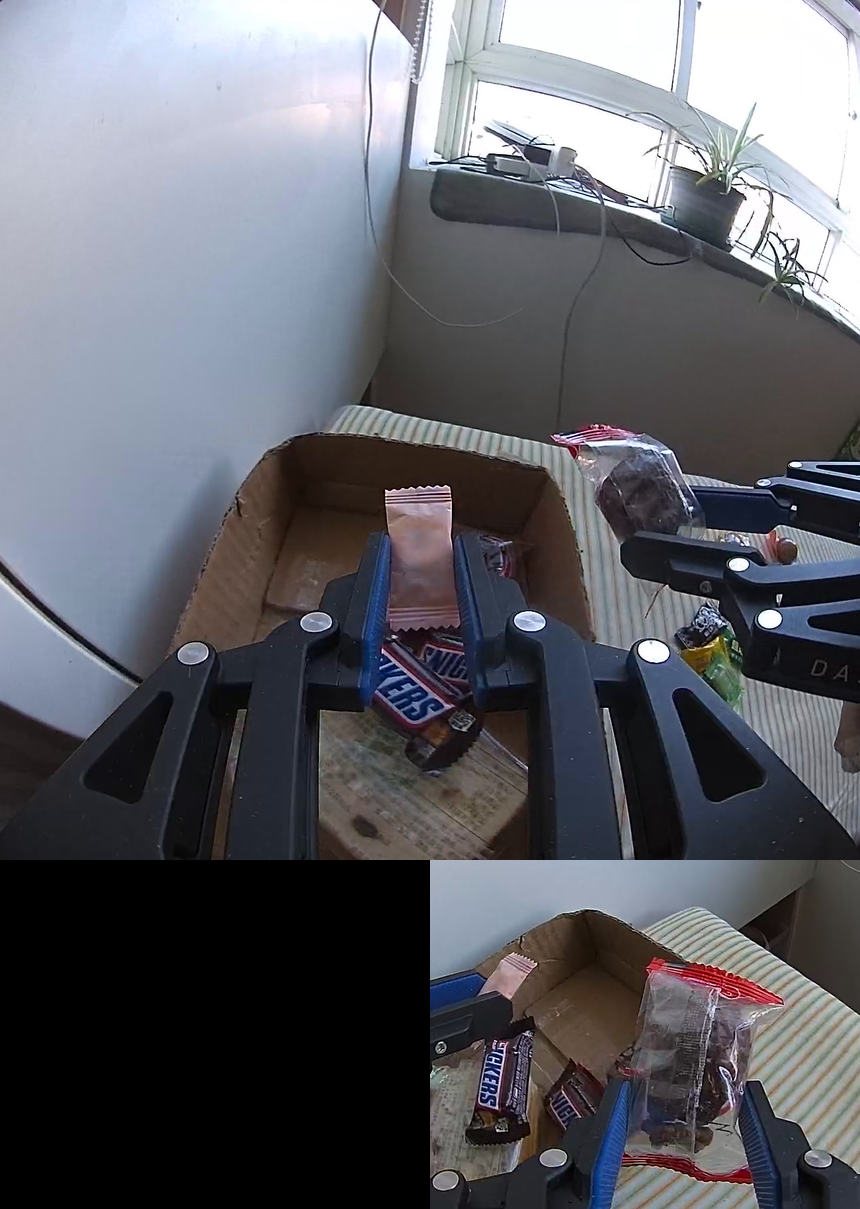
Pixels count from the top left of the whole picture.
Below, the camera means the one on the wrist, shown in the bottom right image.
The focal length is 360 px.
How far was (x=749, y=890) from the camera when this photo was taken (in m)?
0.464

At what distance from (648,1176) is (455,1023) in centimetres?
14.2

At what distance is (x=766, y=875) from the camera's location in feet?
1.530

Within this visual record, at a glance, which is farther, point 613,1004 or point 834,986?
point 834,986

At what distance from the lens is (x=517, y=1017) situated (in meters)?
0.284

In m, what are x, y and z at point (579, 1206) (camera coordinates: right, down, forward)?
(-0.014, 0.037, 0.071)

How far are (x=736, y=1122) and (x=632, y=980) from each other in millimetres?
189

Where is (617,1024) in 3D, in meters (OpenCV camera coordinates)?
(-0.020, -0.008, 0.272)

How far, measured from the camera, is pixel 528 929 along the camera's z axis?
0.951ft

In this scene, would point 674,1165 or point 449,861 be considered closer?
point 674,1165

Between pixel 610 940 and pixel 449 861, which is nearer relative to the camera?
pixel 449 861

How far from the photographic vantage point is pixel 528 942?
26.3 centimetres

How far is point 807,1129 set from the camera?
21.1 cm

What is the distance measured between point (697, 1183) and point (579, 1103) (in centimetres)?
8.5

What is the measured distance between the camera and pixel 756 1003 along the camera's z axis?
0.119 meters

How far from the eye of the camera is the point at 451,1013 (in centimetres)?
12.8

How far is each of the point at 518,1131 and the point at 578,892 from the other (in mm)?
213
